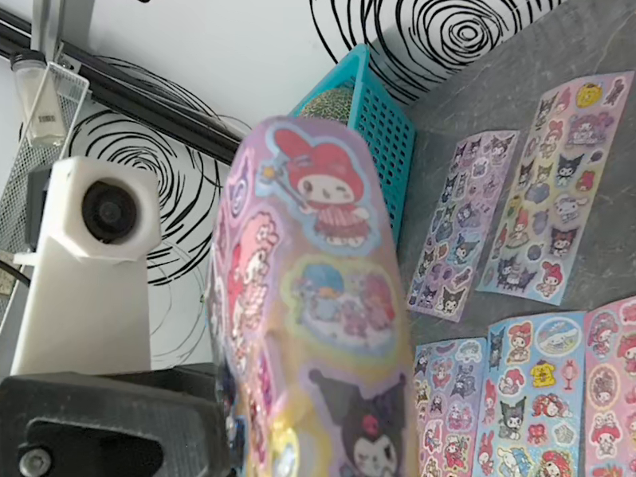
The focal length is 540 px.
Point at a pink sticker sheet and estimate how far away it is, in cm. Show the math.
Position in the image: (482, 155)
Edge pixels: (431, 314), (490, 132)
Size in the image = sqrt((490 - 431)^2 + (314 - 132)^2) = 191 px
True size ≈ 17.3 cm
Depth = focal length * true size / size in the image = 540 * 17.3 / 191 = 48.9 cm
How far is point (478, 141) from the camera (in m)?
0.523
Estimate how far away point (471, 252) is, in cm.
48.3
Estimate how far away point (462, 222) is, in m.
0.507
